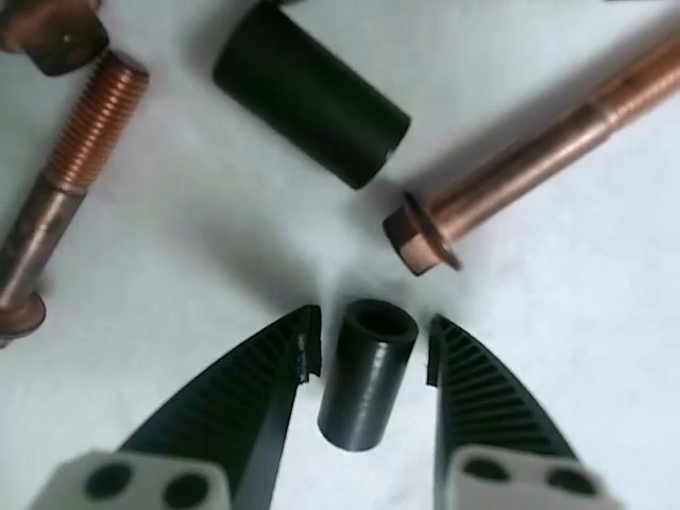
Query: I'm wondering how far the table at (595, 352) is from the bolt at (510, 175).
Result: Roughly 0.058 m
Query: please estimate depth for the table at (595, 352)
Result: Roughly 0.125 m
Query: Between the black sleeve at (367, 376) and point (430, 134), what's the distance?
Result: Roughly 0.059 m
